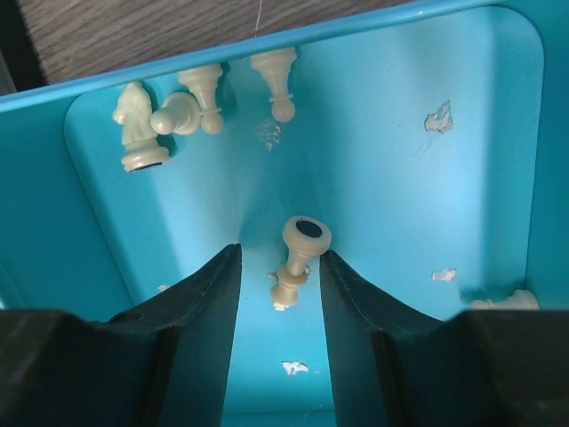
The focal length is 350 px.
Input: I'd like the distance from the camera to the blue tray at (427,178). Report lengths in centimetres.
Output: 13.6cm
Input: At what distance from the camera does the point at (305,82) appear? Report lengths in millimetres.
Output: 127mm
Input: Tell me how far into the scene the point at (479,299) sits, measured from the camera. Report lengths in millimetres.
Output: 155mm
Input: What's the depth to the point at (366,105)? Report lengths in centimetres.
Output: 12.8cm
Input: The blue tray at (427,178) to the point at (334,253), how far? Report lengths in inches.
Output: 1.8in
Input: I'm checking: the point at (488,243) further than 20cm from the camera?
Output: no
